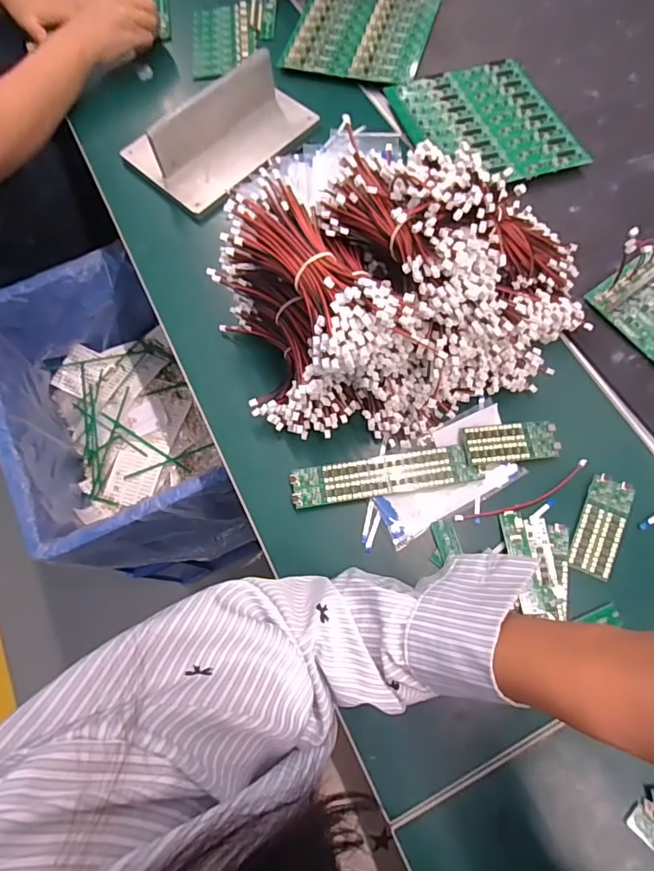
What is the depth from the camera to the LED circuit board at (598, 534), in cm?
40.7
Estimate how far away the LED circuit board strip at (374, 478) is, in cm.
43.1
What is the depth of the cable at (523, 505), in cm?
42.6
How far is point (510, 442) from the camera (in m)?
0.427
